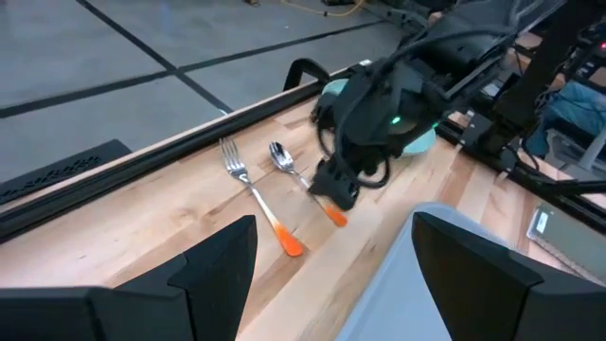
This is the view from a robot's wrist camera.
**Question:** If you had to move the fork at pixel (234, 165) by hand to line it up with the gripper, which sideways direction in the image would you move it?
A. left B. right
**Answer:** B.

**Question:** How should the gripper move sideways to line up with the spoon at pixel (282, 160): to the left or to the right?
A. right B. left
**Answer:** B.

